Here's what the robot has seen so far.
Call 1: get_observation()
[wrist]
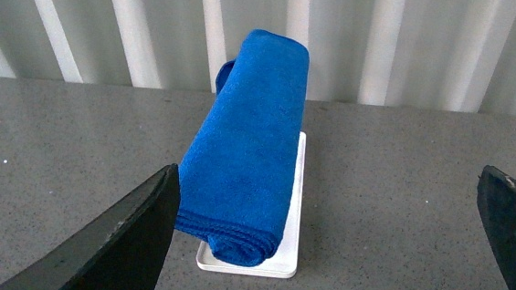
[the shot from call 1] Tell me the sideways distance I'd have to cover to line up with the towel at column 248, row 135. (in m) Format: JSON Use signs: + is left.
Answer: {"left_m": 0.050}
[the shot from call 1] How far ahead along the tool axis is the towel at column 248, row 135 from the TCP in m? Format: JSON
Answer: {"value_m": 0.204}
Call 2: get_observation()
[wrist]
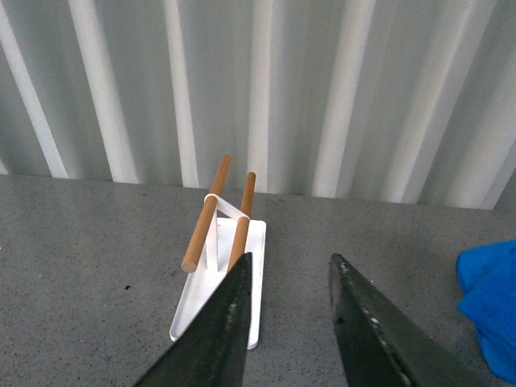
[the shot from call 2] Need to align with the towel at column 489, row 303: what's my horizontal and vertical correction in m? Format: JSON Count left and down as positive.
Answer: {"left_m": -0.236, "down_m": 0.196}
